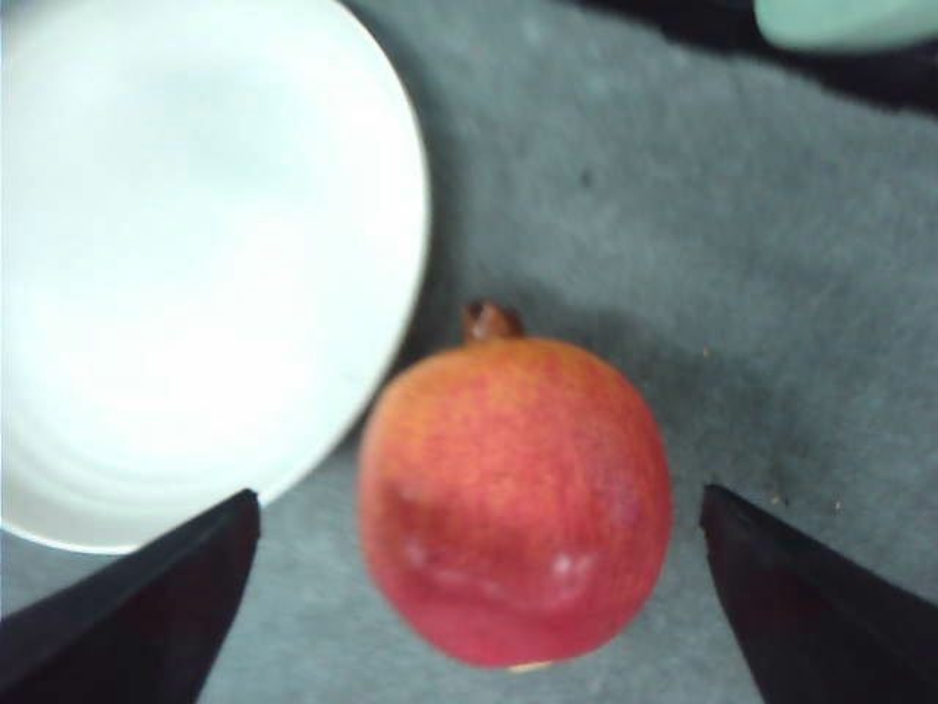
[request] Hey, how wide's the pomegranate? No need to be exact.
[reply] About 8 cm
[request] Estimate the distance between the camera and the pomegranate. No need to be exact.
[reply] About 13 cm
